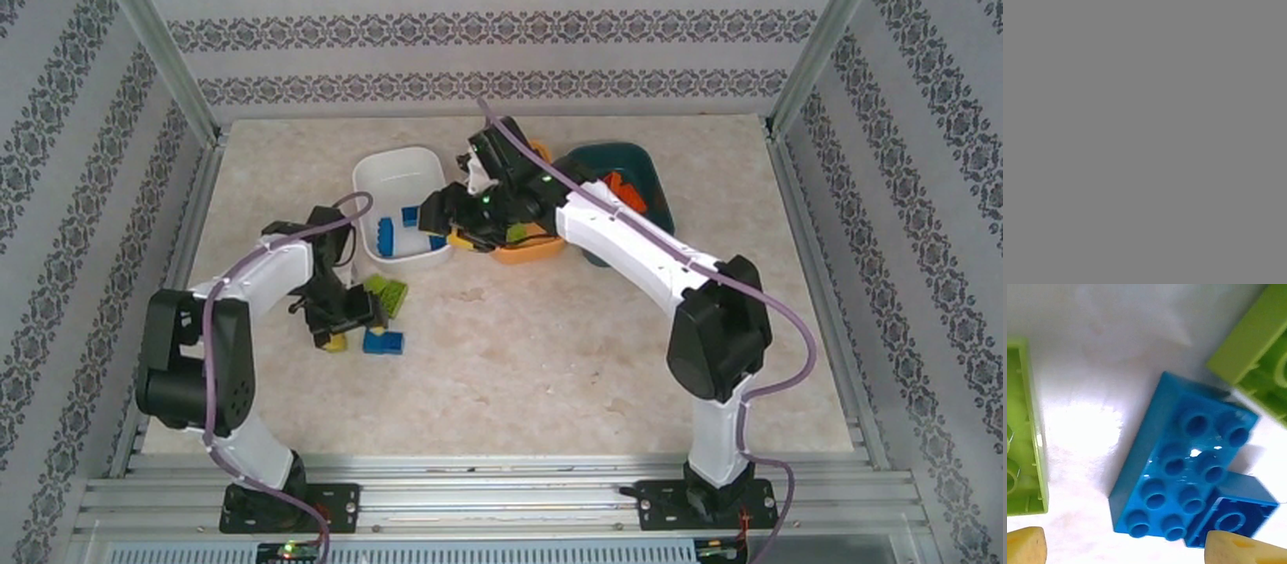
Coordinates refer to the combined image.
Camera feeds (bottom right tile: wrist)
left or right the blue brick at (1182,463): Right
